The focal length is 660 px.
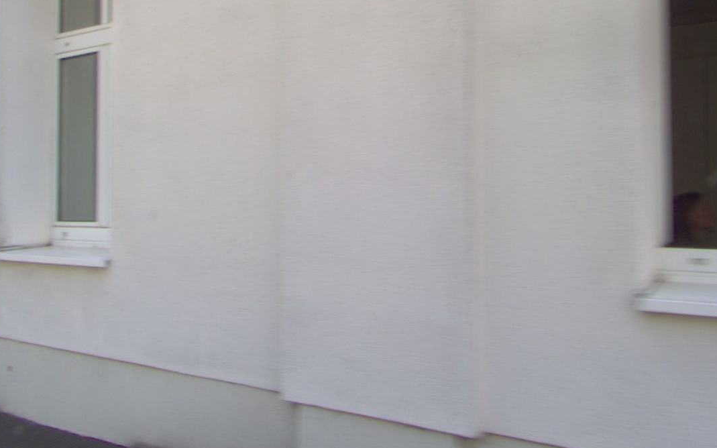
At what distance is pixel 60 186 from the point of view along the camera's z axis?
468 centimetres

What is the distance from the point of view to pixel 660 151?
8.52ft

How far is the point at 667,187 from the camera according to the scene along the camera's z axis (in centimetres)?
264

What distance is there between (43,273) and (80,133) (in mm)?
1245

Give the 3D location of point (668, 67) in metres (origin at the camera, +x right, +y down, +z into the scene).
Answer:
(1.19, -0.58, 2.50)

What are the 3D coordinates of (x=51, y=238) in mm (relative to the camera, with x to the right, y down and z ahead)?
(-2182, 88, 4691)

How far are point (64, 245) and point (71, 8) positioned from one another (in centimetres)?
168

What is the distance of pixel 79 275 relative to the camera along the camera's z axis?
12.8 feet

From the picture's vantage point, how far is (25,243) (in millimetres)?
4555

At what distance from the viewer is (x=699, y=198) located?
366 cm

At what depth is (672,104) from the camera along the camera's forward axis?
2.61 m

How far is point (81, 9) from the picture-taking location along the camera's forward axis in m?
4.86

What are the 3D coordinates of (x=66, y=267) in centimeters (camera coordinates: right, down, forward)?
(-174, 24, 393)

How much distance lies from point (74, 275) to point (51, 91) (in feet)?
4.94

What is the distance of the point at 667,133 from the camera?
2626 millimetres

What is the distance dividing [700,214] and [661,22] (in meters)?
1.59
